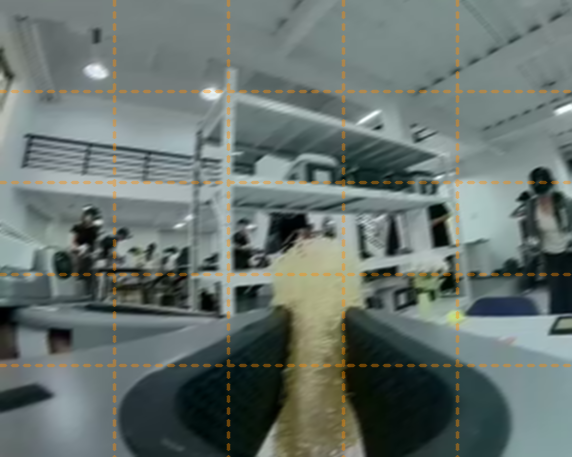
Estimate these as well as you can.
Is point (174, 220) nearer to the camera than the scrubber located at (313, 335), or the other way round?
The scrubber located at (313, 335)

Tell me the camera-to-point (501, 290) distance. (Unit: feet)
About 12.6 ft

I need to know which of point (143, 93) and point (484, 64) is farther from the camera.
Point (143, 93)

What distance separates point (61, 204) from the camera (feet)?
About 16.3 ft

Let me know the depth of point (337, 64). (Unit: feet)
About 8.0 ft

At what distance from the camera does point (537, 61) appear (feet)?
About 7.1 ft

